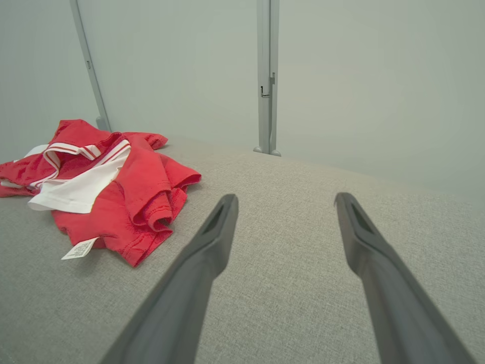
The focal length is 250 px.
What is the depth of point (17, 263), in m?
0.273
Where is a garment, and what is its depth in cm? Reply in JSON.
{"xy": [110, 185], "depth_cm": 31.6}
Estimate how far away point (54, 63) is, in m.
1.033
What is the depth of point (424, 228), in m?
0.310
